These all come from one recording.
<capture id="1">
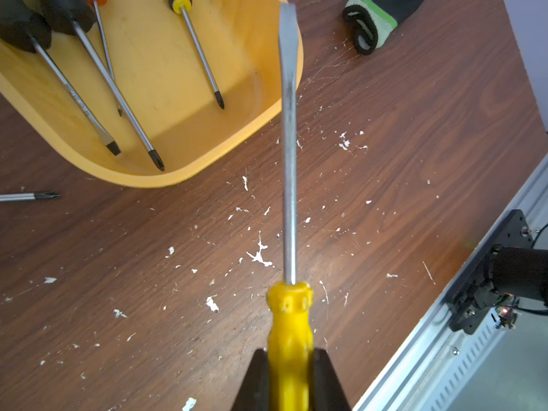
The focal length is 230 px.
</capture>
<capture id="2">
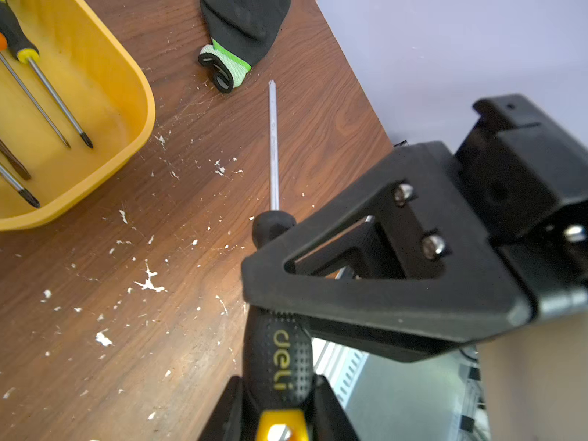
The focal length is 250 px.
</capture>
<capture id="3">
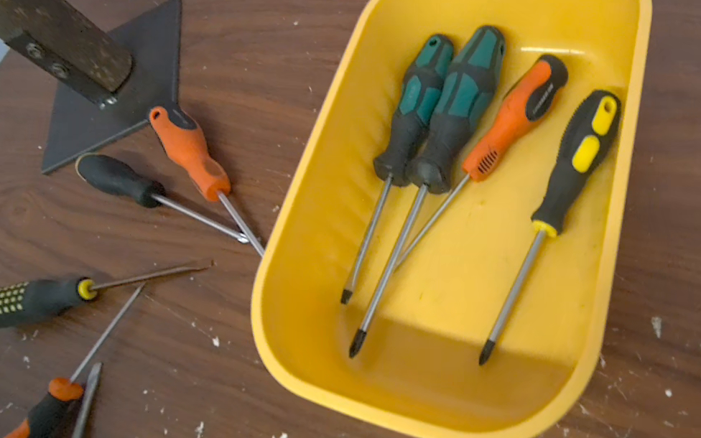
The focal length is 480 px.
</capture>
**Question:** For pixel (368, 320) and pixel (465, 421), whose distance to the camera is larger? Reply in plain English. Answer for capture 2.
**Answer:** Between pixel (465, 421) and pixel (368, 320), the one that lies farther from the camera is pixel (465, 421).

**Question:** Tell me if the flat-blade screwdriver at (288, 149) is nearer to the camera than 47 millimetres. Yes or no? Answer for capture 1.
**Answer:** no

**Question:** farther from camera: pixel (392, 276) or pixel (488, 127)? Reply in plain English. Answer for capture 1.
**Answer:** Given pixel (392, 276) and pixel (488, 127), the farther one from the lens is pixel (488, 127).

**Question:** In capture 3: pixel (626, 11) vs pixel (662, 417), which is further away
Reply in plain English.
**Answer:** As for pixel (626, 11) and pixel (662, 417), the farther away is pixel (626, 11).

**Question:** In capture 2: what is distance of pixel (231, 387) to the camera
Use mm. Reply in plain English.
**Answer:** The scene depth at pixel (231, 387) is 80 millimetres.

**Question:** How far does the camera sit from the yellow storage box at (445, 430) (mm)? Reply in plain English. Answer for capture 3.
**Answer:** The distance between the lens and the yellow storage box at (445, 430) is 180 millimetres.

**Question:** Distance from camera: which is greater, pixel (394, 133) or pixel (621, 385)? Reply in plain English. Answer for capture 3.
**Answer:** Seen from the camera, of pixel (394, 133) and pixel (621, 385) the further one is pixel (394, 133).

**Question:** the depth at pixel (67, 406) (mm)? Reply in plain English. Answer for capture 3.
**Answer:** The z-distance from the camera to pixel (67, 406) is 369 millimetres.

